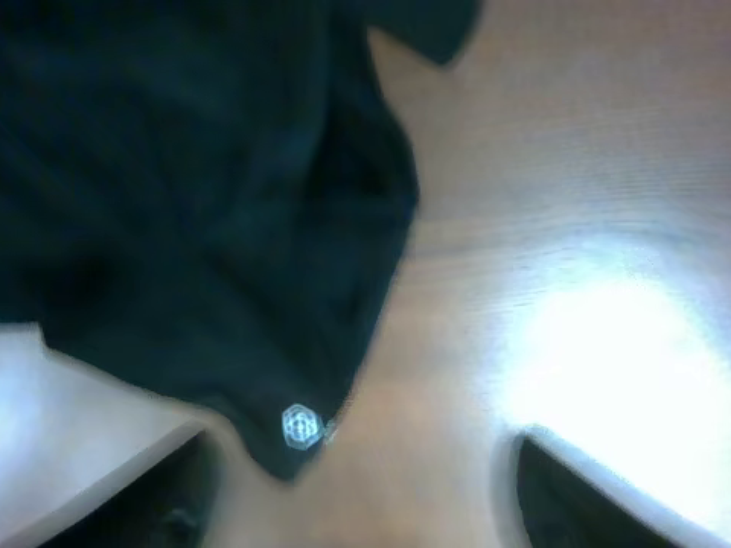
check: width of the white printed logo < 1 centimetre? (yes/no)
no
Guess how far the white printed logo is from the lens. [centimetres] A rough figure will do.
29 centimetres
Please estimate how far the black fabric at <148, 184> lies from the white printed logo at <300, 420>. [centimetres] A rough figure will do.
15 centimetres
